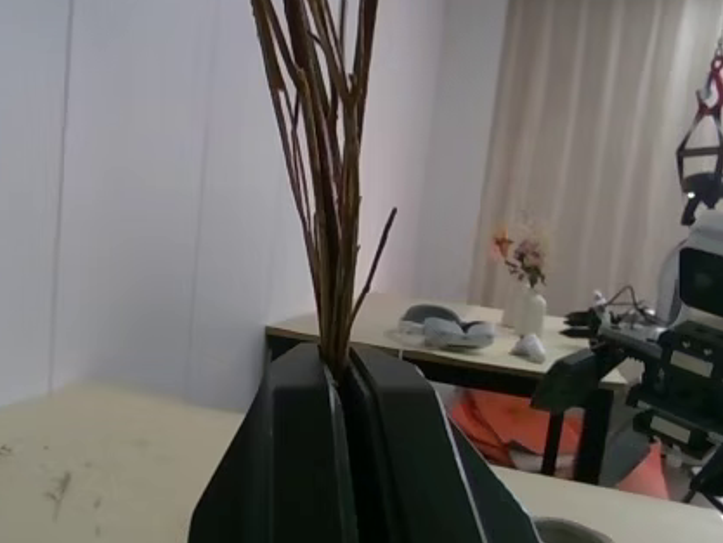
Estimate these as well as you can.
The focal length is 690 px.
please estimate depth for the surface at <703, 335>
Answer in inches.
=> It's about 13.7in away.
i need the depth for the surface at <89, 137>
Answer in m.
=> I'd say 0.888m.
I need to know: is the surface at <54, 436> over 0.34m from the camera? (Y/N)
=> Y
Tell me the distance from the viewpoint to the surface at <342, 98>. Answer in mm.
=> Maybe 89mm.
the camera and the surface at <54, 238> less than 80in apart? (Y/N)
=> Y
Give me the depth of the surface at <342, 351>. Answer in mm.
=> Close to 90mm.
